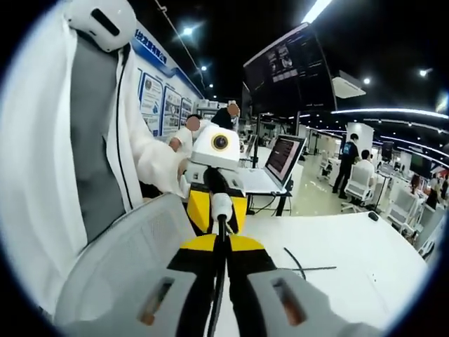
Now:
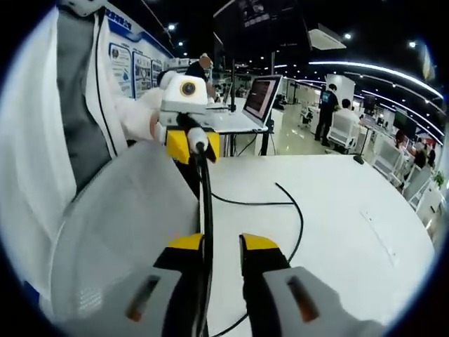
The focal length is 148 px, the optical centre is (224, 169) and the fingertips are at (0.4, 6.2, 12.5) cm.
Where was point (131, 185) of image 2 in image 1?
[144, 240]
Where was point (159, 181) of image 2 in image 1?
[173, 240]
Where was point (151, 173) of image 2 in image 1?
[165, 231]
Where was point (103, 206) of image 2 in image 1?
[113, 255]
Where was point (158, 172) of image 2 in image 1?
[173, 231]
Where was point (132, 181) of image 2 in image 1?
[145, 236]
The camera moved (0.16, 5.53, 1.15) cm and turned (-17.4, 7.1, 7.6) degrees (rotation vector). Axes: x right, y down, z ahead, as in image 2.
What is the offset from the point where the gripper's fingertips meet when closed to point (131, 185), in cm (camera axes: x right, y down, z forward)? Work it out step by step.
Same point in image 1: (144, 240)
Lens distortion: too large to triangulate
Depth ≈ 22.6 cm
Right of the camera ≈ -16.7 cm
Down from the camera ≈ 2.8 cm
From the fingertips = (right, down, depth) - fingertips = (-16.7, 2.8, 22.6) - (0.4, 6.2, 12.5) = (-17.1, -3.4, 10.1) cm
Between the fingers? no
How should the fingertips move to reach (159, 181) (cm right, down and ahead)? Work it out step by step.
Same point in image 1: (173, 240)
Lens distortion: too large to triangulate
Depth ≈ 30.7 cm
Right of the camera ≈ -14.5 cm
Down from the camera ≈ 2.6 cm
From the fingertips = (right, down, depth) - fingertips = (-14.5, 2.6, 30.7) - (0.4, 6.2, 12.5) = (-14.9, -3.6, 18.2) cm
Between the fingers? no
